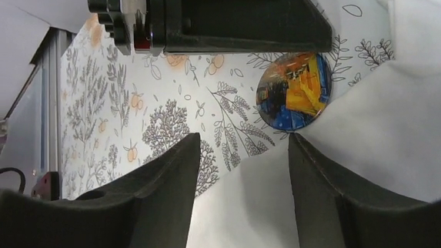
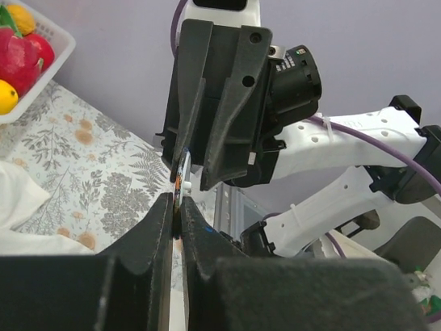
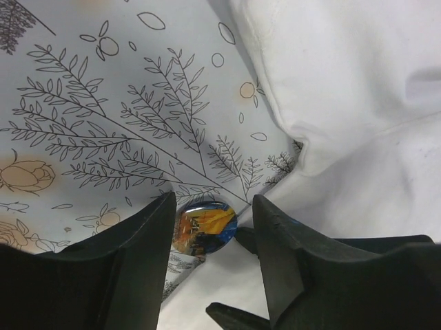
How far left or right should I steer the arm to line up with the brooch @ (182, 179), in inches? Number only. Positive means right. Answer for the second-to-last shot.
0.1
